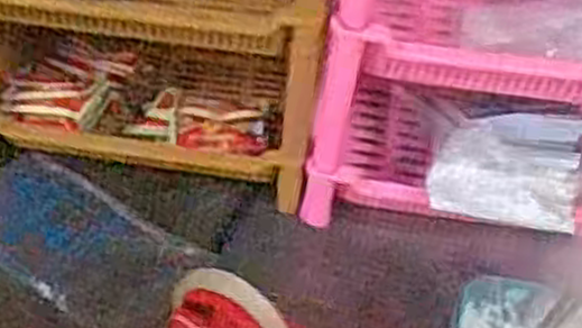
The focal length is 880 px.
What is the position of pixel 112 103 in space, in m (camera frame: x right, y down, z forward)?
(-0.156, -0.053, 0.769)

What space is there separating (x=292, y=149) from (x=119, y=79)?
17.2 cm

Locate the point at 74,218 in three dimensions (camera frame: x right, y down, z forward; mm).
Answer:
(-183, 46, 736)

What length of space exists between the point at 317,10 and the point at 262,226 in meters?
0.210

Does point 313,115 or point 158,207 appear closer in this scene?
point 313,115

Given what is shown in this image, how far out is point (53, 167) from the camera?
30.38 inches

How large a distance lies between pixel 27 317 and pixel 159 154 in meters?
0.181

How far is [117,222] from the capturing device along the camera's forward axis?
738 millimetres

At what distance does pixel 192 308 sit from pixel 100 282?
0.138 meters

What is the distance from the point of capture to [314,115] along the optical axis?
0.684 m

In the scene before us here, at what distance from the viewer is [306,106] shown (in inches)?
26.75

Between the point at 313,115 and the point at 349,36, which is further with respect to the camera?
the point at 313,115

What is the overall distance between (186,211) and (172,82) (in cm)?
12.5

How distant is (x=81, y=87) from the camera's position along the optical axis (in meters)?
0.748

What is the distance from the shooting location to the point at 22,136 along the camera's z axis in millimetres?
754

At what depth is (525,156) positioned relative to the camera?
674mm

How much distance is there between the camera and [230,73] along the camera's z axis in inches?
32.58

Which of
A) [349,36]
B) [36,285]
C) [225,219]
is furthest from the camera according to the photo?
[225,219]

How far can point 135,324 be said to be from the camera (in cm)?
67.0

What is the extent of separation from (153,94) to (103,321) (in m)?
0.225

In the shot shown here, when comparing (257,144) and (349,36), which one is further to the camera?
(257,144)

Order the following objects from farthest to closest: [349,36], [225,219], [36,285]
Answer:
1. [225,219]
2. [36,285]
3. [349,36]

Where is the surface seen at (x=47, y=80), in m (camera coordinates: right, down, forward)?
(-0.209, -0.072, 0.750)
